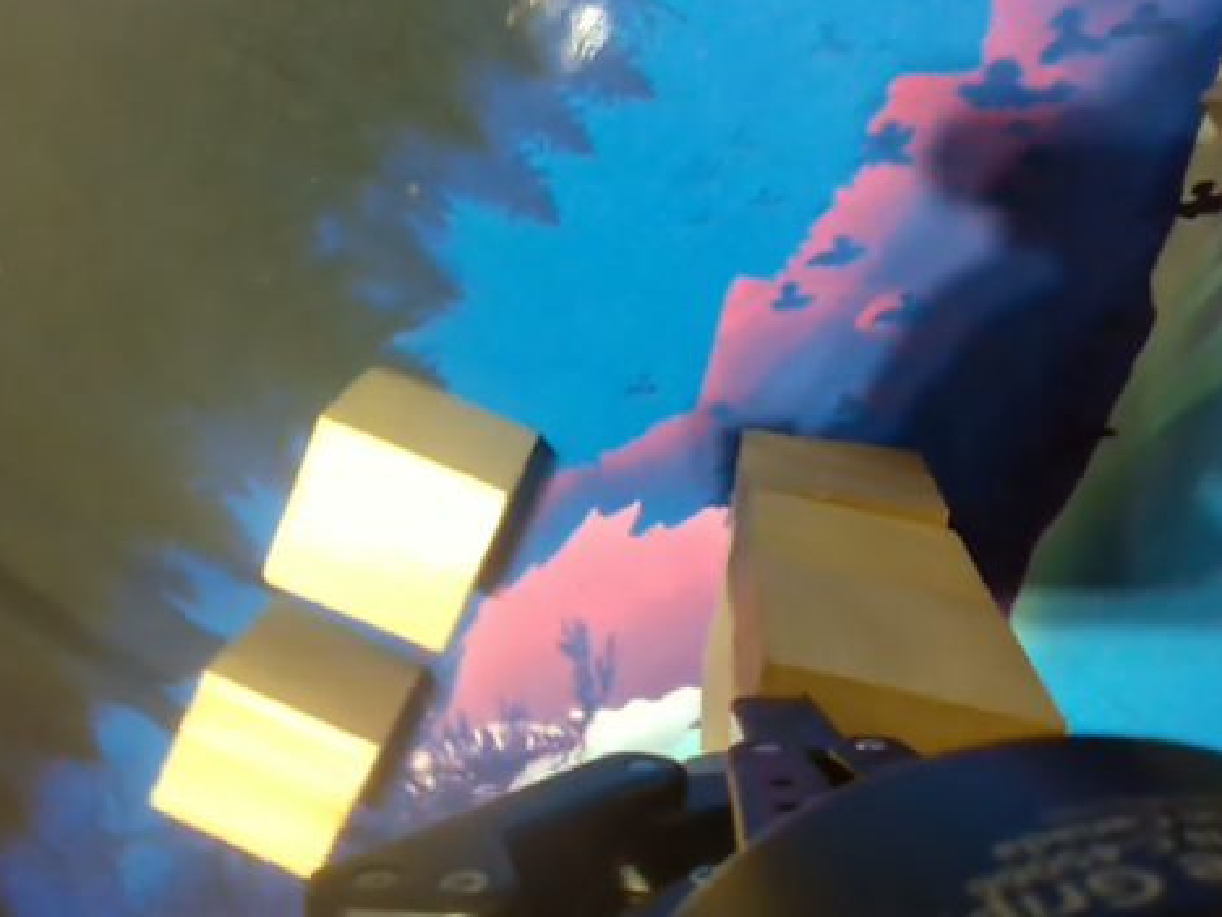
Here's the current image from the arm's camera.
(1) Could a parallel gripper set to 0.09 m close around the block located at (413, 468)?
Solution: Yes.
